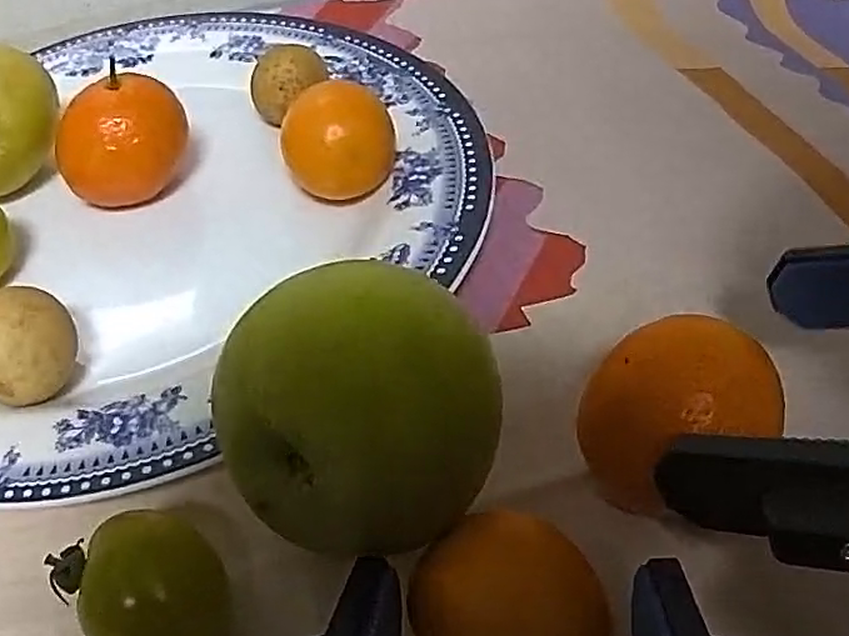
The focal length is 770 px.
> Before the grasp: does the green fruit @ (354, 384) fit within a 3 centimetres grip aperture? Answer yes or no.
no
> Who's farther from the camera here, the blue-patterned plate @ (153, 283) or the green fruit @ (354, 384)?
the blue-patterned plate
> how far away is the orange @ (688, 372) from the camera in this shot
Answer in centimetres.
about 13.7 centimetres
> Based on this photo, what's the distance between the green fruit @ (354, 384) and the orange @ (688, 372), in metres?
about 0.062 metres
